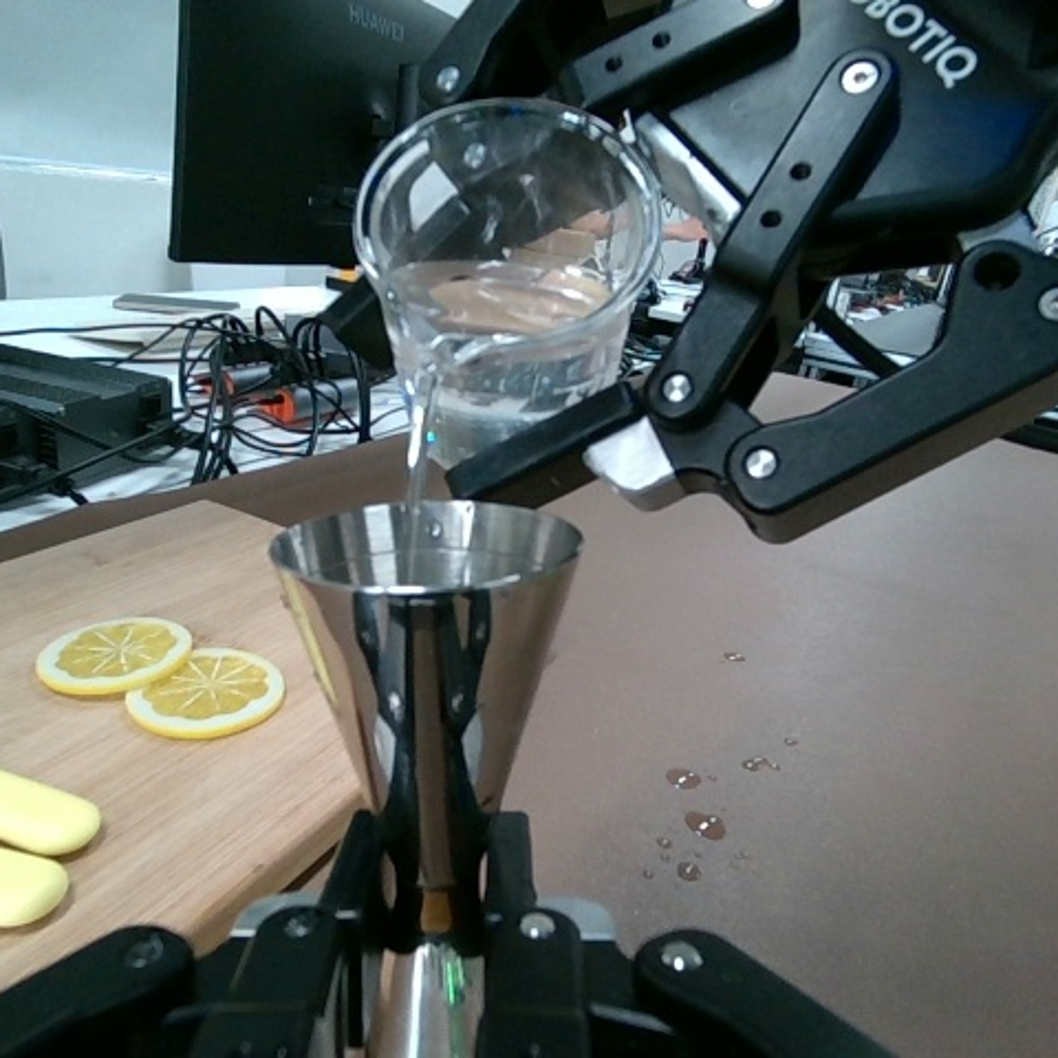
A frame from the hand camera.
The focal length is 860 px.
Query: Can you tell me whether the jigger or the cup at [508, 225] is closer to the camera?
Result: the jigger
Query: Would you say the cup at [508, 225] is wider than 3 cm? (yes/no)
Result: yes
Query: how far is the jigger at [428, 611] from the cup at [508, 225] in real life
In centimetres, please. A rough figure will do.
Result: 10 cm
